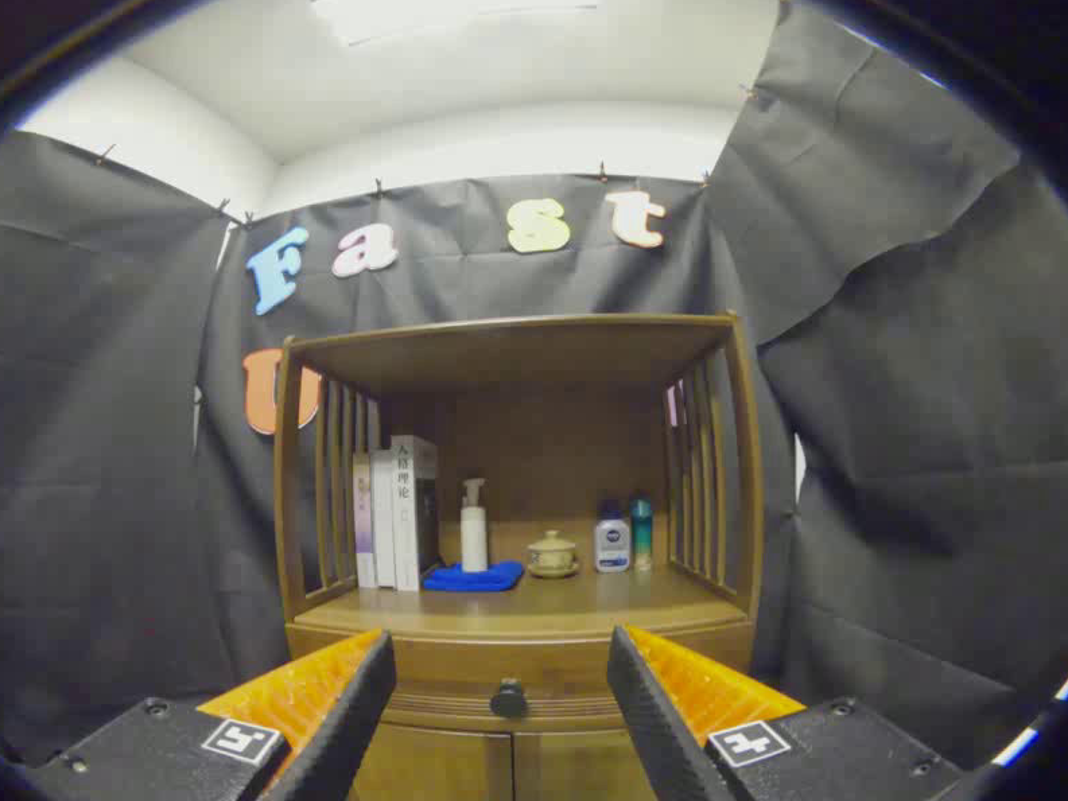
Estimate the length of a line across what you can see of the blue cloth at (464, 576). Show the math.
True size ~ 14.4 cm
Edges: (427, 576), (520, 576)
Size in pixels = 520 - 427 = 93 px
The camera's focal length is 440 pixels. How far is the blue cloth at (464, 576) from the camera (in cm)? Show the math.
Depth = focal length * true size / size in pixels = 440 * 14.4 / 93 = 68.1 cm
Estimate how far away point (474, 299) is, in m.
1.238
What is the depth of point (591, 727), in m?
0.385
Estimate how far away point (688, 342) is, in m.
0.520
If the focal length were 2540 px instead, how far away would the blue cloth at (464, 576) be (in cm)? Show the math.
Depth = focal length * true size / size in pixels = 2540 * 14.4 / 93 = 393.3 cm
